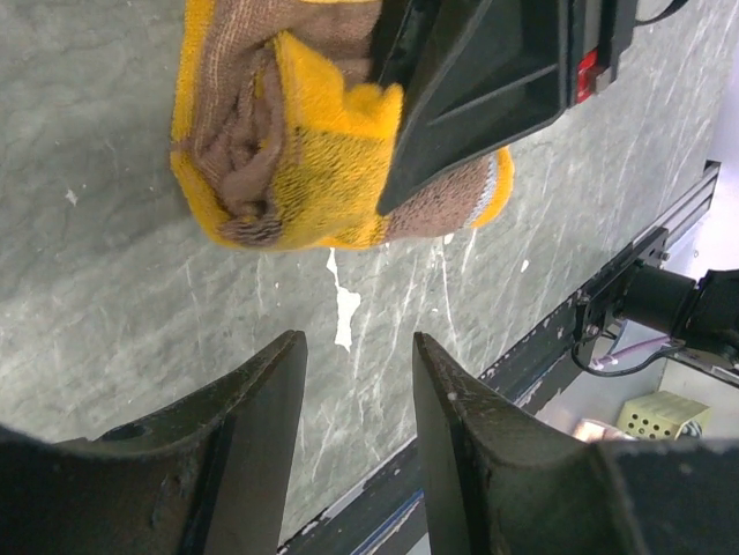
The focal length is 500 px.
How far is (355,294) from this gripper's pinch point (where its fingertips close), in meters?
0.11

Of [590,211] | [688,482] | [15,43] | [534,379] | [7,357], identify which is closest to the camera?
[688,482]

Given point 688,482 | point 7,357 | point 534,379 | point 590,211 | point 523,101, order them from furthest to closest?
point 534,379 → point 590,211 → point 523,101 → point 7,357 → point 688,482

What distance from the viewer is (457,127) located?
180mm

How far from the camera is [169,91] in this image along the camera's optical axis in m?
0.16

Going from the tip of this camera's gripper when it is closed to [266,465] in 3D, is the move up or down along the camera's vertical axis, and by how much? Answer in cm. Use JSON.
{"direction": "down", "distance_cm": 1.8}

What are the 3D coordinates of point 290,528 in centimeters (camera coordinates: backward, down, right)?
(-28.6, 14.5, -4.5)

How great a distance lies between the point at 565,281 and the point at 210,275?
1.112 feet

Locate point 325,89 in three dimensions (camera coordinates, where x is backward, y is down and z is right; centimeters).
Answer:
(-15.1, -5.7, -1.3)

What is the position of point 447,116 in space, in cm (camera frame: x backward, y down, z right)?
(-17.2, -5.6, 2.7)

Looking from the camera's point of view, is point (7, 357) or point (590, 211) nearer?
point (7, 357)

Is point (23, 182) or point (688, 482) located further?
point (23, 182)

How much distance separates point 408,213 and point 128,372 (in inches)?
4.75

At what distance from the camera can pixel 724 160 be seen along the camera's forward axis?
26.30 inches

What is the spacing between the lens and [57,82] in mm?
142

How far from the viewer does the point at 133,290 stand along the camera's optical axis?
0.18 meters

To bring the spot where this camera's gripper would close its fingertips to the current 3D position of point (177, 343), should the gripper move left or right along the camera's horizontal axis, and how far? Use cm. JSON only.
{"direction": "left", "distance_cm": 7.2}

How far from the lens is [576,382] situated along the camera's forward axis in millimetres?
549

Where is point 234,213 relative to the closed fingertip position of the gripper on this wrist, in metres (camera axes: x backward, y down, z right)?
(-0.008, -0.038, -0.038)

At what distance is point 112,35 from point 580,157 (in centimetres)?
33.4

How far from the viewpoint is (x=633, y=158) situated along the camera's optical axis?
0.45m

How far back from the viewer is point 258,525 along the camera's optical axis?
91 millimetres

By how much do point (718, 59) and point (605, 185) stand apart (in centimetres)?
25.5

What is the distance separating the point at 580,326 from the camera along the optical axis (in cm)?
48.5

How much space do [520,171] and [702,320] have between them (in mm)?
262

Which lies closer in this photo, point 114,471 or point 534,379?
point 114,471

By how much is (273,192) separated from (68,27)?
0.07 m
